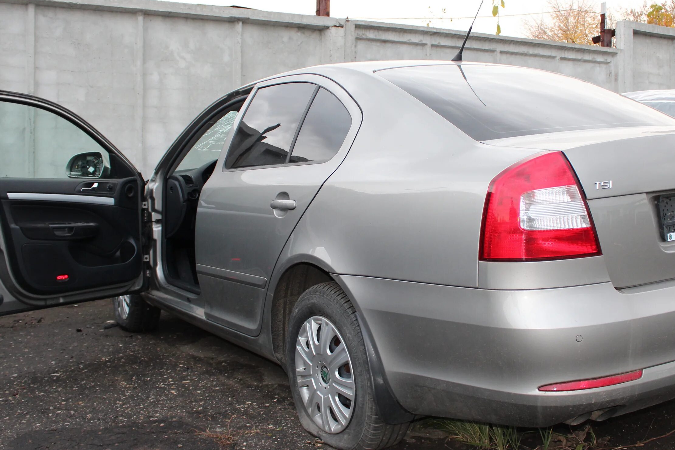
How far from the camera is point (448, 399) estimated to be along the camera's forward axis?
220cm

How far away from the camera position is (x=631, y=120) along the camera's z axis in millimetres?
2667

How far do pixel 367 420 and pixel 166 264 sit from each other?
2125 millimetres

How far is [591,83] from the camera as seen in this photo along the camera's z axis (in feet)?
10.7

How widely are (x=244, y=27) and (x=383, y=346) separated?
6963mm

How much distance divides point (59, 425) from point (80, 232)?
1066 millimetres

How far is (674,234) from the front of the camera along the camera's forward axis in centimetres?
213

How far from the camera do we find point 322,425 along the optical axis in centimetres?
278

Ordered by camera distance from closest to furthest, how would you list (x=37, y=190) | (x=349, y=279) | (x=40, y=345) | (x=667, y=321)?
(x=667, y=321) < (x=349, y=279) < (x=37, y=190) < (x=40, y=345)

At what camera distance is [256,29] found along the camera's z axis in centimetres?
859

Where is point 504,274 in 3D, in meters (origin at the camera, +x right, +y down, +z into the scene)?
(0.51, 0.15, 1.98)

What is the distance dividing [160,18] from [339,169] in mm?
6272

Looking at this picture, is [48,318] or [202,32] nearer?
[48,318]

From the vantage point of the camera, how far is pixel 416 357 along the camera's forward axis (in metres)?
2.26

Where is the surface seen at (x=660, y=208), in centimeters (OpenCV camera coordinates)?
(106, -5, 211)

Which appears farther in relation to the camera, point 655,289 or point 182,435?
point 182,435

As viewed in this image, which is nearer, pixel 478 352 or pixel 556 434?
pixel 478 352

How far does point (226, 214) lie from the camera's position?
3.38 meters

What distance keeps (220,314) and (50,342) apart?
195 centimetres

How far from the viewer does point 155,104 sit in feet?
26.8

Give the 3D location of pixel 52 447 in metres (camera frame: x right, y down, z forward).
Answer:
(-1.23, 0.96, 2.98)

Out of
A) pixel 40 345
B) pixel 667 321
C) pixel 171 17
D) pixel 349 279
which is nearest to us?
pixel 667 321

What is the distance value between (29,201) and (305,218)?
1760mm
